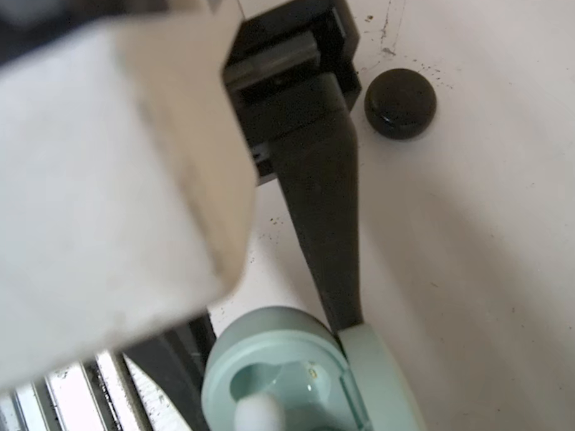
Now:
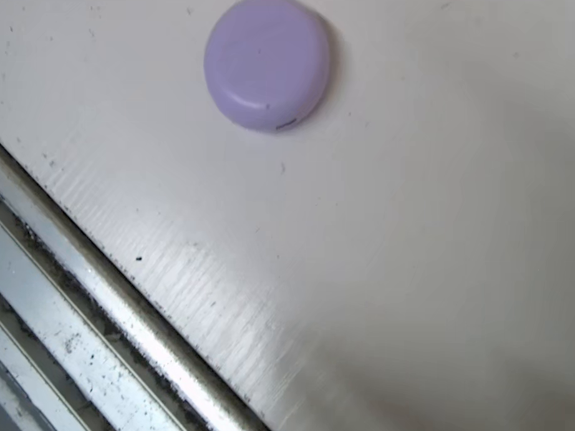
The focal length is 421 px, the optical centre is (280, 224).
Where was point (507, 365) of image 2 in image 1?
out of view
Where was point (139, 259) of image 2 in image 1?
out of view
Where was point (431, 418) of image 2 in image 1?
out of view
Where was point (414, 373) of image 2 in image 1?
out of view
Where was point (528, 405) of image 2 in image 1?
out of view
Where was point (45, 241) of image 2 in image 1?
out of view
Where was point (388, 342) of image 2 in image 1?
out of view
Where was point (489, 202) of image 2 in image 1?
out of view
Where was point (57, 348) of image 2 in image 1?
out of view
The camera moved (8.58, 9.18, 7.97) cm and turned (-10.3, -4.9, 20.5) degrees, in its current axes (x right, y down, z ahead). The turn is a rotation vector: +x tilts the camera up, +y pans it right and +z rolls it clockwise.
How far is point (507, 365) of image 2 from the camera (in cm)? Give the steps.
Match in image 1: out of view, so can't triangulate
Estimated depth ≈ 14.9 cm
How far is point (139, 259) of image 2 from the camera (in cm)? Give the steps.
Match in image 1: out of view, so can't triangulate
Estimated depth ≈ 18.0 cm
